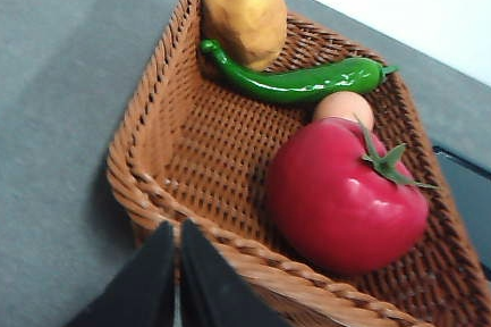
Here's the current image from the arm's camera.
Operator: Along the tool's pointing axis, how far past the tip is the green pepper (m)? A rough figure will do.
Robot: ~0.29 m
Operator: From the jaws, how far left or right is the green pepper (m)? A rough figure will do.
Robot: 0.14 m right
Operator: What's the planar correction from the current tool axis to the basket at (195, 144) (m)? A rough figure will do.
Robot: 0.01 m right, 0.06 m down
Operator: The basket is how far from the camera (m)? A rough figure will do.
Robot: ~0.33 m
